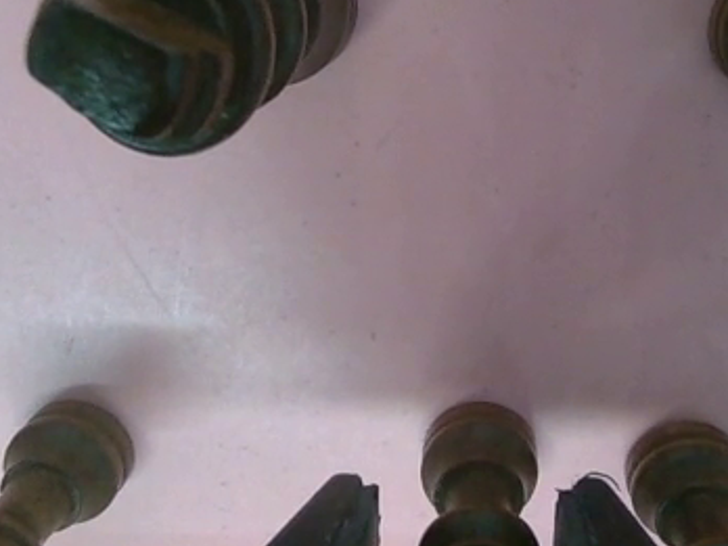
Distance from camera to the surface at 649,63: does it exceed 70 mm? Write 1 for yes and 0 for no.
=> 1
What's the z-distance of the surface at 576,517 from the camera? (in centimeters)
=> about 7.9 cm
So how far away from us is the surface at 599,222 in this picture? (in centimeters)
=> about 10.6 cm
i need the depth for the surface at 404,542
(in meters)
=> about 0.129 m
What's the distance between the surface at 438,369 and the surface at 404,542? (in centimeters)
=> about 3.1 cm
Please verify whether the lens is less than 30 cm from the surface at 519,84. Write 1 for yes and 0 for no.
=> 1
